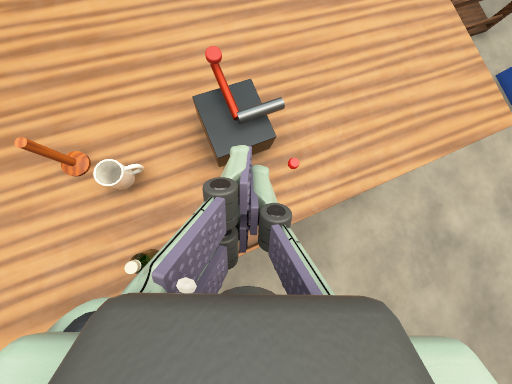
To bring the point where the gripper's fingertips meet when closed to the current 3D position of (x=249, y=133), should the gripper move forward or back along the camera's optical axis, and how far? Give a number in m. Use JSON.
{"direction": "forward", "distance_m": 0.403}

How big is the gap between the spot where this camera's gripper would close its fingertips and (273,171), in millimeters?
519

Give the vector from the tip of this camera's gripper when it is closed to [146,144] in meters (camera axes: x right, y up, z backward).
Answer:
(-0.306, 0.133, -0.475)

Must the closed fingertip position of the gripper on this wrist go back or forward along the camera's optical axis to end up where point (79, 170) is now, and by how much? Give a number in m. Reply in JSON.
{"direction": "forward", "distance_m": 0.431}

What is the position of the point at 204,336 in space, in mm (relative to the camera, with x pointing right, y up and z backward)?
(-4, -13, -19)

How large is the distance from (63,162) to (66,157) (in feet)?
0.046

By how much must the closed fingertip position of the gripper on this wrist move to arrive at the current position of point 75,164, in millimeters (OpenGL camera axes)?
(-465, 69, -425)

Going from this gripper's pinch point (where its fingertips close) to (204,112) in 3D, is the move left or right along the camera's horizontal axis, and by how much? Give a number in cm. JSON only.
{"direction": "left", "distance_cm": 12.3}

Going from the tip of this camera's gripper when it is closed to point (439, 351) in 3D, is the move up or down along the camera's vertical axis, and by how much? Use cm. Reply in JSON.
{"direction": "down", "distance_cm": 3.0}

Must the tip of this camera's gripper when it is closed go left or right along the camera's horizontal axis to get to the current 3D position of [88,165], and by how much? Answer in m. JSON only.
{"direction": "left", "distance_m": 0.443}

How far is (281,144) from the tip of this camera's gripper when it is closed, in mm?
553

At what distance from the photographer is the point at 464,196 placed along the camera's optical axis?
1.650 metres

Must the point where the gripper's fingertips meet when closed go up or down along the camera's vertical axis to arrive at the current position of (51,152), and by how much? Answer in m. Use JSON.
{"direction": "up", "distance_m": 0.086}

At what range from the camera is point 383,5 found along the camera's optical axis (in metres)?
0.789

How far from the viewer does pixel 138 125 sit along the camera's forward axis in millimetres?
612

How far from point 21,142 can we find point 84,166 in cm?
15.1

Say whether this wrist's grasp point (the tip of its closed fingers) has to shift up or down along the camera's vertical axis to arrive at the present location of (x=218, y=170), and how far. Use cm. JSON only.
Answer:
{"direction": "up", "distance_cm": 6.0}

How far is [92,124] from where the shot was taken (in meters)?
0.596

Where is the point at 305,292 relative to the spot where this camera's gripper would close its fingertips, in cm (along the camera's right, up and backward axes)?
(2.0, -3.4, 6.5)
